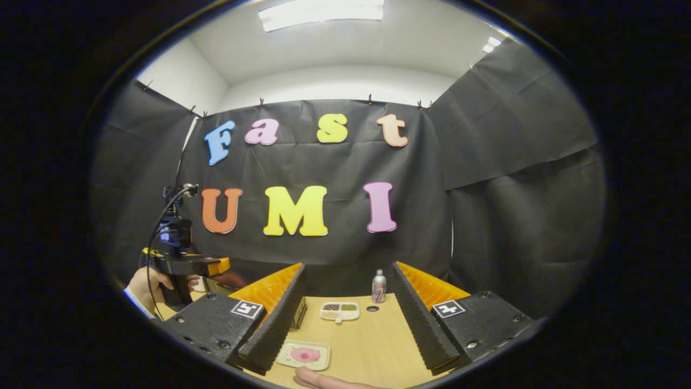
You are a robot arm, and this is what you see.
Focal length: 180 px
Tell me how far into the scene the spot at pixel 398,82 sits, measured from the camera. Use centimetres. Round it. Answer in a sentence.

It's 148 cm away.

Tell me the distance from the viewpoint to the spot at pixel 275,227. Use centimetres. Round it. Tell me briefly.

About 87 cm from the camera.

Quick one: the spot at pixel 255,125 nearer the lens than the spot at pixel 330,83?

yes

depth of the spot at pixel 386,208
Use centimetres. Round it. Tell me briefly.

Around 91 cm.

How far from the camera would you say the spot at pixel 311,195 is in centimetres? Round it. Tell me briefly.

Around 92 cm.

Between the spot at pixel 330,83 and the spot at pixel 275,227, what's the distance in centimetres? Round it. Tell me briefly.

Best guess: 163 cm.

